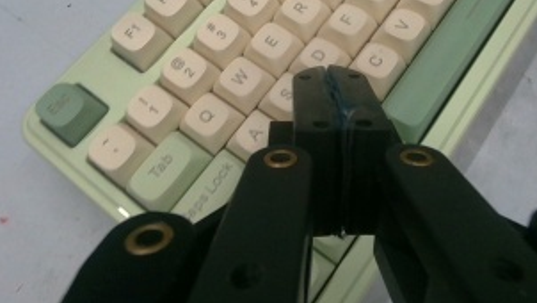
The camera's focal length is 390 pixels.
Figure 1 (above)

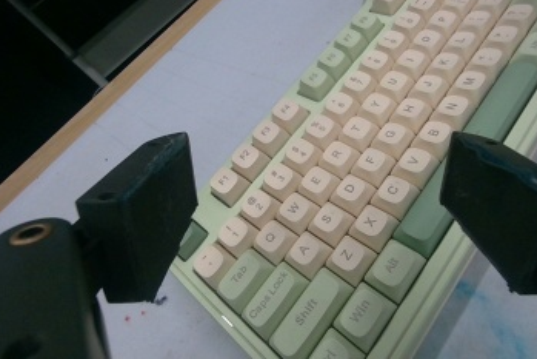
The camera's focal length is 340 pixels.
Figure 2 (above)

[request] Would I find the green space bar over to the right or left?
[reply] right
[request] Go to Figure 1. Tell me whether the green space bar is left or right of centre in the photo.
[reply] right
